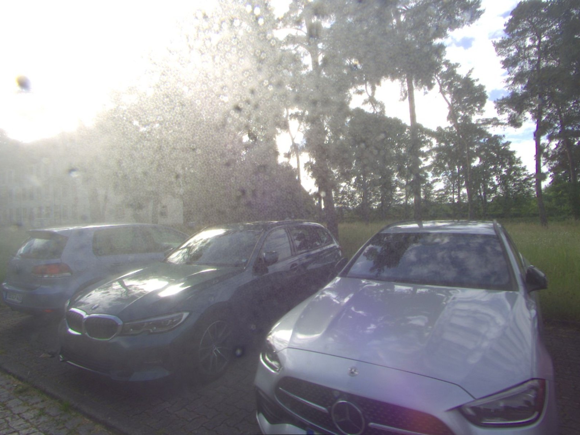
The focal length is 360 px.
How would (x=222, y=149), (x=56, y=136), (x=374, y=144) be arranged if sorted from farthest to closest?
1. (x=56, y=136)
2. (x=374, y=144)
3. (x=222, y=149)

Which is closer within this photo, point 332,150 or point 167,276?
point 167,276

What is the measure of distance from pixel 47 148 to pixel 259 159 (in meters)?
13.4

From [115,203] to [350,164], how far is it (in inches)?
2040

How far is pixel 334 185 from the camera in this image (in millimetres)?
11633

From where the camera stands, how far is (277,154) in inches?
950

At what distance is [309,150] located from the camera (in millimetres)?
9297

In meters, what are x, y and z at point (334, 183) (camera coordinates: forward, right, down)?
(11.78, 1.45, -1.08)

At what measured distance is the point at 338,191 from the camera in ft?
39.1

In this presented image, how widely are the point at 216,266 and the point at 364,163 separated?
46427mm

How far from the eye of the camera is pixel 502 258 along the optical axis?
3.02 meters

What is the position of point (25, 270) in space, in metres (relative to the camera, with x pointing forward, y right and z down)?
(4.96, -3.68, 0.72)

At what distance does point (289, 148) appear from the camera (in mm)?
9698

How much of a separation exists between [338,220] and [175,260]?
32.9 ft

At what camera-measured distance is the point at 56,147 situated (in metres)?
20.6

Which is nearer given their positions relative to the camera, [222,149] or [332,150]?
[222,149]

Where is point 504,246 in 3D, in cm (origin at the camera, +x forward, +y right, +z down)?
(309, 187, 25)

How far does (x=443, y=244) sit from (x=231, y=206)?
862 inches

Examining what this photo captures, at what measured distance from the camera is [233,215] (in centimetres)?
2464

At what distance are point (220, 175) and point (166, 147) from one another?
4.06 metres

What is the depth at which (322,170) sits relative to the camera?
39.7 feet

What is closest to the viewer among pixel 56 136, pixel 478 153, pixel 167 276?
pixel 167 276
